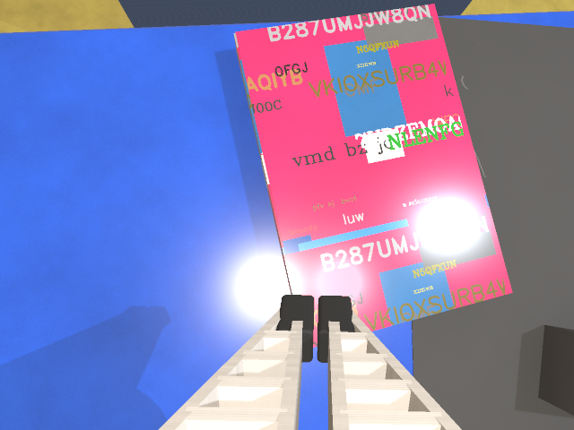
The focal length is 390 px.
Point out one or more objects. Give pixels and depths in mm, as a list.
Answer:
- book [371,165]: 205 mm

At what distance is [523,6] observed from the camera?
0.97 meters

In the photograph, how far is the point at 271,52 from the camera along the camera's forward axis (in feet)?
0.69

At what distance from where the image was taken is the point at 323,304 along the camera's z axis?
96 mm

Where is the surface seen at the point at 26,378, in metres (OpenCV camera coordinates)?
(-0.130, 0.083, 0.208)

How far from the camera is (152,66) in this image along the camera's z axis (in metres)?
0.23

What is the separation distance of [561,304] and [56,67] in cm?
32.6

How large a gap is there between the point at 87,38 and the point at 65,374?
182 mm

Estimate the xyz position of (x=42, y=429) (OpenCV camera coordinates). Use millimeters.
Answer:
(-121, 108, 205)

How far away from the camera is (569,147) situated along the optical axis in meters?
0.23

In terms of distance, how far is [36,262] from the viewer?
0.21 meters

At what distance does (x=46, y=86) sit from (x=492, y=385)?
0.30 m

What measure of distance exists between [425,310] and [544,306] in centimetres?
8.8

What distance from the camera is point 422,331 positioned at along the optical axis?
218mm

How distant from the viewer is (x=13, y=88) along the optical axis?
224 mm
